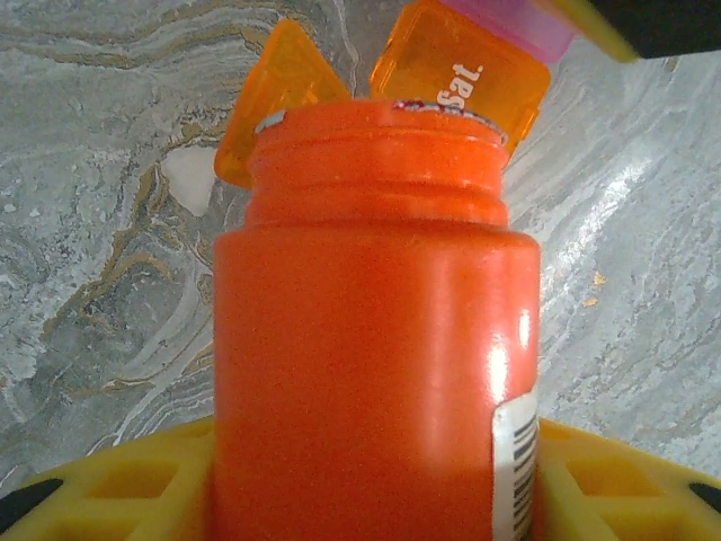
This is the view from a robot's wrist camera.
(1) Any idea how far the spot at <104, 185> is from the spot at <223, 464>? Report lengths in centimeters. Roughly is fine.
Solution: About 10 cm.
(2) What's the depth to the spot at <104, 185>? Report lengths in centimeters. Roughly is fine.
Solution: That's 13 cm.
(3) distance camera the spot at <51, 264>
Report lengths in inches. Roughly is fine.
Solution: Estimated at 5 in.
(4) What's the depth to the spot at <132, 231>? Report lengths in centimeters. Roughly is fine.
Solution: The spot at <132, 231> sits about 13 cm away.
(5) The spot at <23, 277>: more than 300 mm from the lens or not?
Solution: Nope.
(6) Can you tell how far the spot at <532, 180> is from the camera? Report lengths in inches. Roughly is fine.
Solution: 5 in from the camera.
